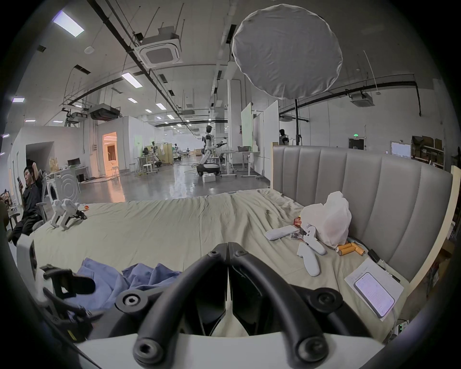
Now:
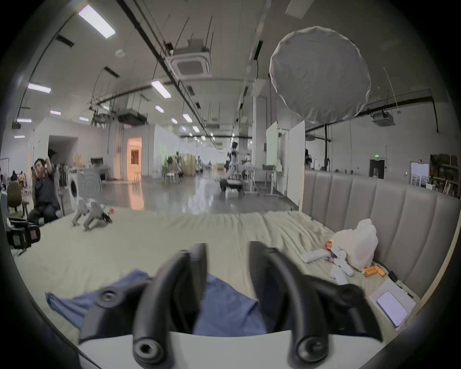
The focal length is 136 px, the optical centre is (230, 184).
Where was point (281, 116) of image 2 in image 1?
[257, 98]
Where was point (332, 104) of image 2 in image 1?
[299, 79]
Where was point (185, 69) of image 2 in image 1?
[155, 57]
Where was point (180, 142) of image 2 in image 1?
[155, 131]
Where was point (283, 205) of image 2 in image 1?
[261, 185]
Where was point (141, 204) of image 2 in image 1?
[122, 199]
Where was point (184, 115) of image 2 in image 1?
[157, 104]
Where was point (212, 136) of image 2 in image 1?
[188, 122]
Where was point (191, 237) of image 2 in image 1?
[156, 222]
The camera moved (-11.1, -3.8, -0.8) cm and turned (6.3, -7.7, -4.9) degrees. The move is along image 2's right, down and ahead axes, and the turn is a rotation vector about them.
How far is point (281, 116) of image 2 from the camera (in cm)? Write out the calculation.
Same point in image 1: (257, 98)
Lens distortion: too large to triangulate
Depth ≈ 602.0 cm
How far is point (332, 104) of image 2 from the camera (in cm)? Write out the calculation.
Same point in image 1: (299, 79)
Lens distortion: too large to triangulate
Depth ≈ 76.7 cm
